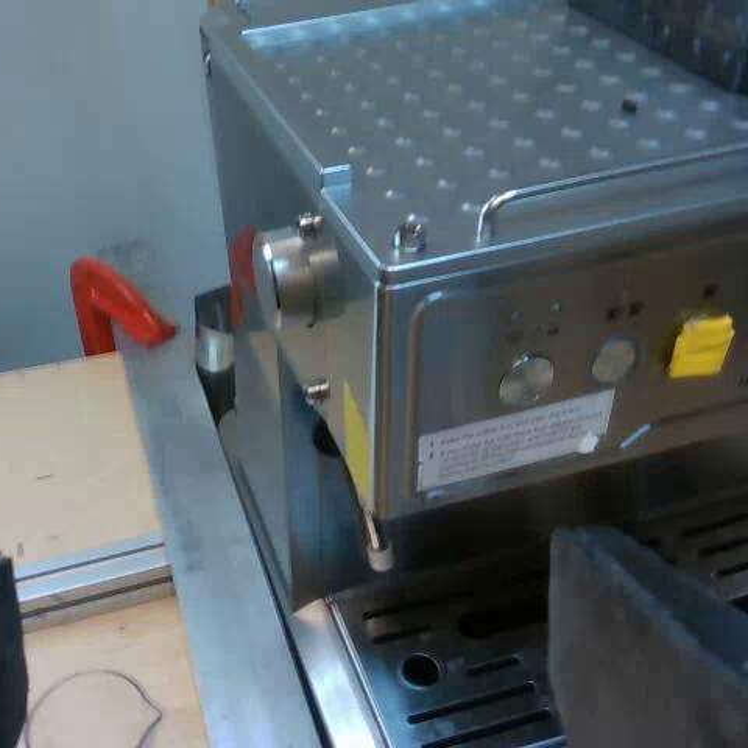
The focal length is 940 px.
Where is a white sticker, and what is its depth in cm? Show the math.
Pixel: (515, 441)
Edge pixels: (420, 465), (607, 417)
Apparent size = √((607 - 420)² + (465 - 417)²) = 193 px
Real size ≈ 6.3 cm
Distance = focal length · real size / apparent size = 940 · 6.3 / 193 = 30.7 cm
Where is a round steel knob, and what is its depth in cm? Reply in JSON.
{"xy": [295, 268], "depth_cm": 31.3}
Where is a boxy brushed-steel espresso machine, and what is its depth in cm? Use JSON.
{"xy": [485, 203], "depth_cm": 26.4}
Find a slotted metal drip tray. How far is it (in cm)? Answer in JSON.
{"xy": [452, 686], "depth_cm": 46.1}
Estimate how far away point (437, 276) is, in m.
0.25
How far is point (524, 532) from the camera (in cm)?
52.3
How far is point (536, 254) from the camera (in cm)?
25.5
